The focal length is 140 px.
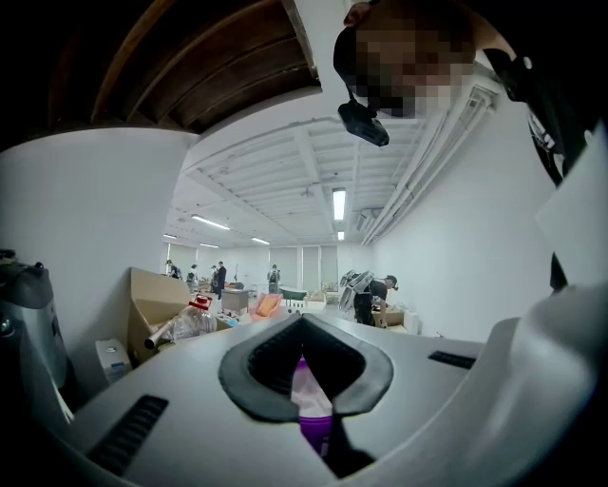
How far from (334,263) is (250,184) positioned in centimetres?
373.4

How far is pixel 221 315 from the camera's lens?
3581 millimetres

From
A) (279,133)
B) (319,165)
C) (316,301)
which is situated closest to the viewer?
(279,133)

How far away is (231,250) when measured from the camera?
16.283 ft

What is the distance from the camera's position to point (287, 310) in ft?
10.752

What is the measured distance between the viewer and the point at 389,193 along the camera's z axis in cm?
238.2

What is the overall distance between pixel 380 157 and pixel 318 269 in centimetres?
395.4

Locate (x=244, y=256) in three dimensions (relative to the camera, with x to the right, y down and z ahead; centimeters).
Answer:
(-198.7, 44.5, 492.7)

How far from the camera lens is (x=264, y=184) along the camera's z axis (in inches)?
89.56

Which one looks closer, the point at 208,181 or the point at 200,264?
the point at 208,181

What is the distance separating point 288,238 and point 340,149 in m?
3.386

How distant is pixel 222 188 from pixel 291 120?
1858mm

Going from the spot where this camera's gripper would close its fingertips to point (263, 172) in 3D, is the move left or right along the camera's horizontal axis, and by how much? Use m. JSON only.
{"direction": "left", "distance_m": 0.556}

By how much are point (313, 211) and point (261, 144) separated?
210.2cm

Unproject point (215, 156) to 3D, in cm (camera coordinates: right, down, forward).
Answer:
(-91.5, -94.3, 127.3)

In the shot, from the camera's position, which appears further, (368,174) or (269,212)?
(269,212)

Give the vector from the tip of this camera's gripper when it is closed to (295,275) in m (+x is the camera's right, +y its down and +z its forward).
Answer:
(-0.159, 1.039, 4.789)

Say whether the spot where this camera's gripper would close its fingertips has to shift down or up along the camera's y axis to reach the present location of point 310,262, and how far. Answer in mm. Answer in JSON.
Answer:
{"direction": "down", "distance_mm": 622}

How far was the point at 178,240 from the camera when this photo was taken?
3.890 metres

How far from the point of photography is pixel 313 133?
4.379 ft

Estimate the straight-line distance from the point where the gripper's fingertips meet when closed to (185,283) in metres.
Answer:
1.532

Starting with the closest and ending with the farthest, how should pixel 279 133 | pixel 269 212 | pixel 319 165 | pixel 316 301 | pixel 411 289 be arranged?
1. pixel 279 133
2. pixel 319 165
3. pixel 411 289
4. pixel 269 212
5. pixel 316 301

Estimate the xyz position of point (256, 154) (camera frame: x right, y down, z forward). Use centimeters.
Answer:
(-55.3, -114.5, 162.4)

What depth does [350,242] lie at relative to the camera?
4705 millimetres

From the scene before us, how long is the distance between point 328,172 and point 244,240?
11.380 ft

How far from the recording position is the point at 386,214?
264.5 cm

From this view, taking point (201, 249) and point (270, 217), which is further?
point (201, 249)
